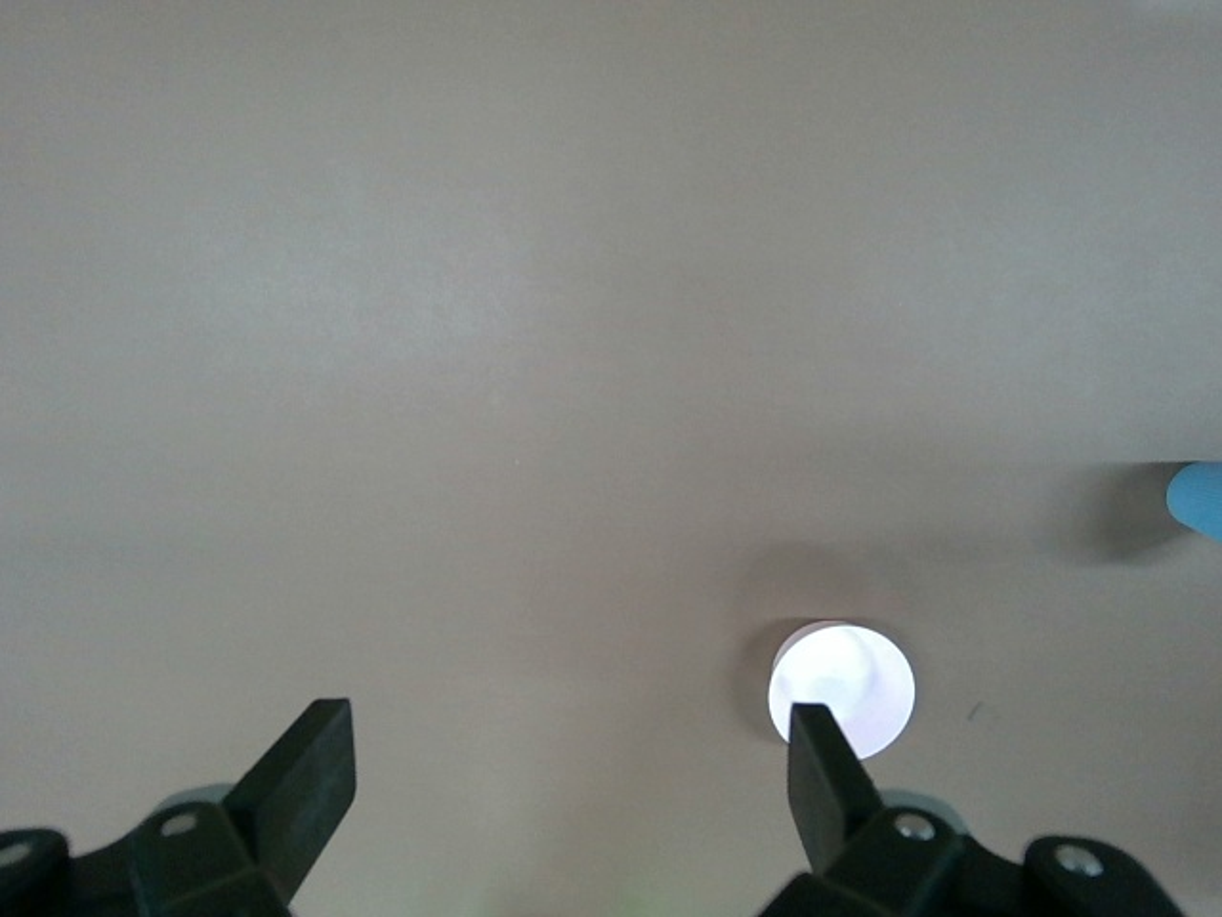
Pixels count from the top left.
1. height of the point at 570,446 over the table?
Its height is 0.0 cm.
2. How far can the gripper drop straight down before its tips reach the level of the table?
The tips are 46.0 cm up.
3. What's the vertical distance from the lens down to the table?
The camera is at 61.2 cm.
